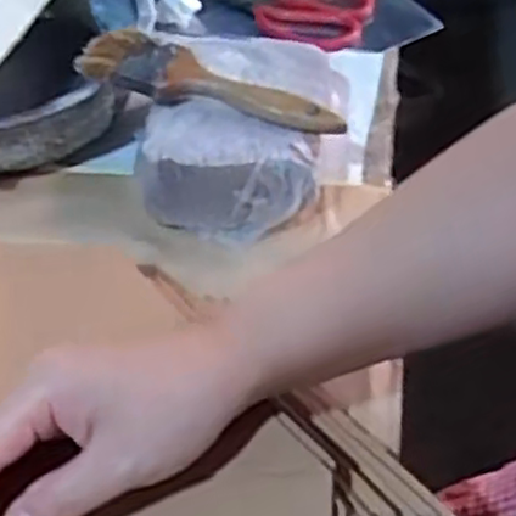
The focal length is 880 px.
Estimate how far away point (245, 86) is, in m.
0.56
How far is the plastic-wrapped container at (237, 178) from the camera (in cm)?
58.2
